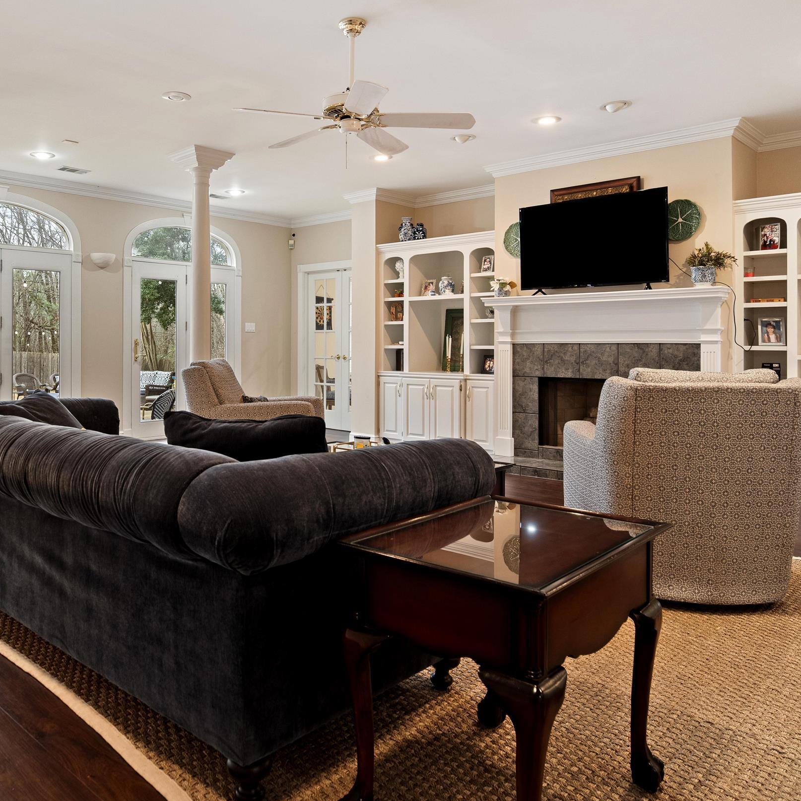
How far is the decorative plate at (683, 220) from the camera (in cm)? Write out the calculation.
Edge pixels: (682, 198), (682, 241)
Actual size: about 34.0 cm
Size in the image = 241 - 198 = 43 px
Focal length: about 680 px
Depth = focal length * actual size / size in the image = 680 * 34.0 / 43 = 537.7 cm
